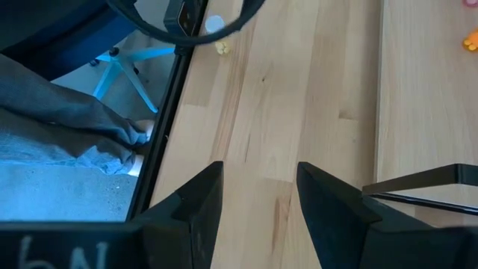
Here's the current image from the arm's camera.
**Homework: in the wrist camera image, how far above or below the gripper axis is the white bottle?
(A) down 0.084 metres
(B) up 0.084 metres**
B

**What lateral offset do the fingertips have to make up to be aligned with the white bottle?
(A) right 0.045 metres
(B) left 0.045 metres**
B

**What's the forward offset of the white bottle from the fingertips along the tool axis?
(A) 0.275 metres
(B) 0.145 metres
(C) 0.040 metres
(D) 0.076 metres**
A

